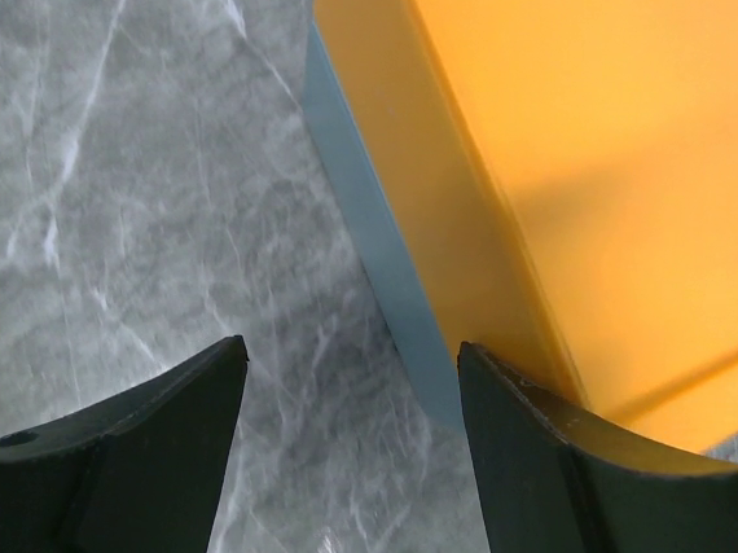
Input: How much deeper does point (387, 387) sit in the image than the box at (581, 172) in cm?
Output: ~12.6 centimeters
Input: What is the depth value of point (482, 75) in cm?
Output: ~11.9 centimeters
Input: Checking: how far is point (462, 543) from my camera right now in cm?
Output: ~24.2 centimeters
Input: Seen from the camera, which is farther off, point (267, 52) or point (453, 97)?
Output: point (267, 52)
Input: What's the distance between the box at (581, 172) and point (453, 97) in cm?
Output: ~3.5 centimeters
